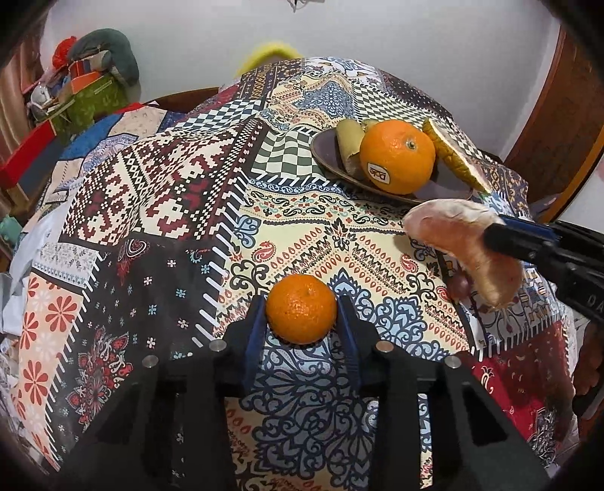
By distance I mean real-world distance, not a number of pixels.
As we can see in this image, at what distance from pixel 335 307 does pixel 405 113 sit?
44.0cm

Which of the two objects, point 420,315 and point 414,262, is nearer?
point 420,315

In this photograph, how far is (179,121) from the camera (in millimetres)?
331

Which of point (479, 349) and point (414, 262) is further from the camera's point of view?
point (414, 262)

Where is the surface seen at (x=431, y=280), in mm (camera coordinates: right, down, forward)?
(99, 28, 158)

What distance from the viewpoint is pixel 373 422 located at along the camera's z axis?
9.1cm

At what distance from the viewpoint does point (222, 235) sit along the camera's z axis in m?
0.145

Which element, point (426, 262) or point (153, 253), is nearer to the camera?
point (153, 253)

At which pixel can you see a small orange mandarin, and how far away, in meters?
[301,307], 0.105 meters

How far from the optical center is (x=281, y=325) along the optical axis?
106mm

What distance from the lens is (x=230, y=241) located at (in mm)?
146

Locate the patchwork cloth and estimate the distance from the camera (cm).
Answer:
(188,196), 16.5 cm

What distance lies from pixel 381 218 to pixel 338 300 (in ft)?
0.329

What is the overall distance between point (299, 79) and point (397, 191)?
35.8 cm

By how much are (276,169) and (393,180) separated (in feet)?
0.357

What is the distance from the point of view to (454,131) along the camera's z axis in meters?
0.432

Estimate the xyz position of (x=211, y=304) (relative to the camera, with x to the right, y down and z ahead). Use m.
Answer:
(-0.052, 0.034, 0.122)

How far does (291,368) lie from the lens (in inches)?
4.37

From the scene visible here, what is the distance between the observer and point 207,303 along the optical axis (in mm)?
122
